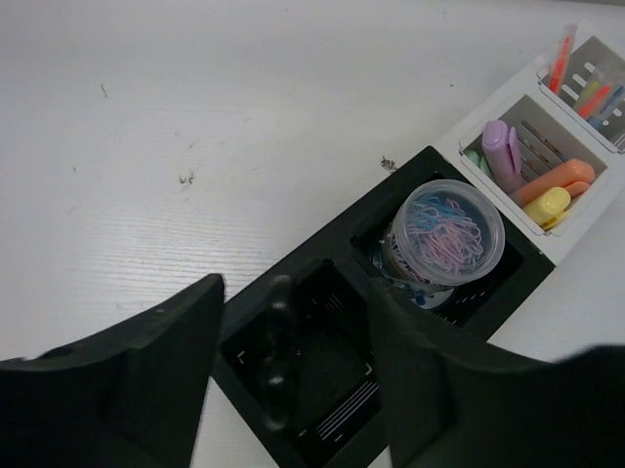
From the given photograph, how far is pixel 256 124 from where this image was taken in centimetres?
38.4

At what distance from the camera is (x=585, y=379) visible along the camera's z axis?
39 millimetres

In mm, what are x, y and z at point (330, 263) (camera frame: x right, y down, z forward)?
(12, 13, 212)

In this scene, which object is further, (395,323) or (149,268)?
(149,268)

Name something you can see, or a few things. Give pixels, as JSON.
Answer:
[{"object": "blurred black handle", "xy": [278, 362]}]

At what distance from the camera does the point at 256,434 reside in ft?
0.589

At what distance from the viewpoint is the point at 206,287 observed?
0.130 m

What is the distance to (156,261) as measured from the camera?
32.9 cm

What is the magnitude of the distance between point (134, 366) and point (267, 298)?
0.126 m

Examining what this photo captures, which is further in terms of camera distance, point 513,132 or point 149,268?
point 149,268

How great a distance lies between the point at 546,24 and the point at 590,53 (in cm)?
22.8

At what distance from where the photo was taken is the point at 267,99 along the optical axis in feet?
1.295

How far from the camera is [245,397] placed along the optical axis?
0.184 metres

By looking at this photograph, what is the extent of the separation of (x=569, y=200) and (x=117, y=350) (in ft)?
0.819

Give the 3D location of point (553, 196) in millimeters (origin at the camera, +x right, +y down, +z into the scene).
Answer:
(146, -26, 225)

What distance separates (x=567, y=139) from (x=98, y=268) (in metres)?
0.376

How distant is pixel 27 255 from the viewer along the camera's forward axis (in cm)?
31.9

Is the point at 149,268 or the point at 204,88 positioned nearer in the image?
the point at 149,268
